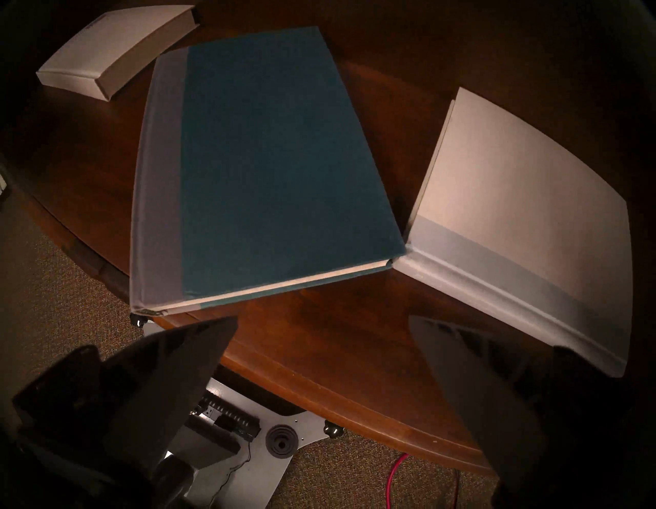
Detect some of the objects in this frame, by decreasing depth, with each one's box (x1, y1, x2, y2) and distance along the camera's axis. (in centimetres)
- white paperback book: [393, 88, 633, 377]; 16.6 cm
- teal hardcover book: [130, 27, 405, 314]; 15.4 cm

